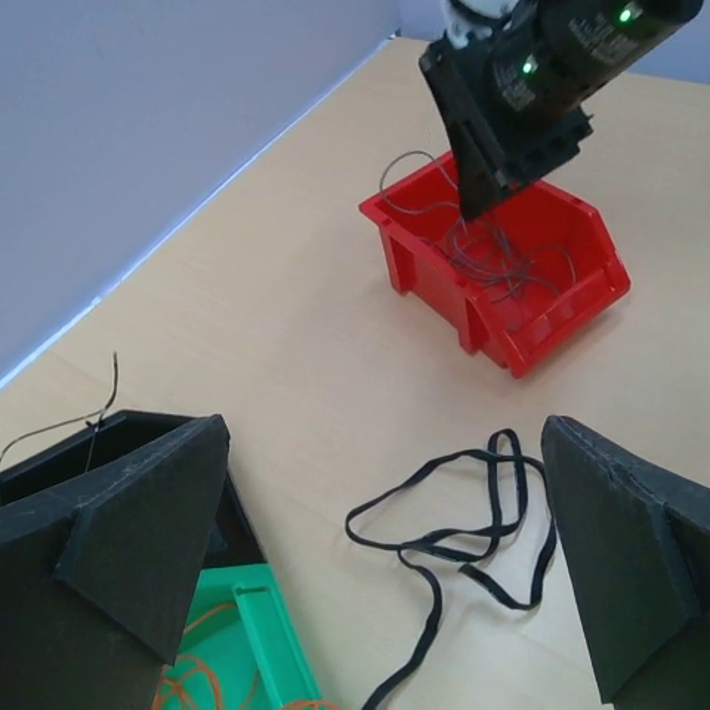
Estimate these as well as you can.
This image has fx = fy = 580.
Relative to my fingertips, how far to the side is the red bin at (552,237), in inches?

5 in to the right

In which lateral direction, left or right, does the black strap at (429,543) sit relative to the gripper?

Right

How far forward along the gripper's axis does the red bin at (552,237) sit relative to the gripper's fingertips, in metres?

Approximately 0.29 m

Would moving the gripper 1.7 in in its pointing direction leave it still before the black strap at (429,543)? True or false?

True

